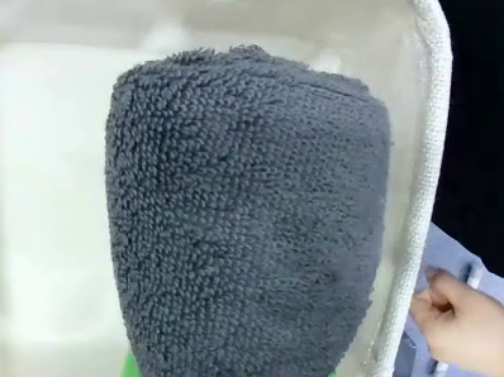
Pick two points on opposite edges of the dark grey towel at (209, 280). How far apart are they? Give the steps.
Physical size: about 5.7 cm
Endpoints: (117, 280), (374, 280)
Size in pixels = 374 - 117 = 257 px
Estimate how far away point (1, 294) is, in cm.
23.0
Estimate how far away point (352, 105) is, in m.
0.085
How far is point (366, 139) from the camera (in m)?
0.088
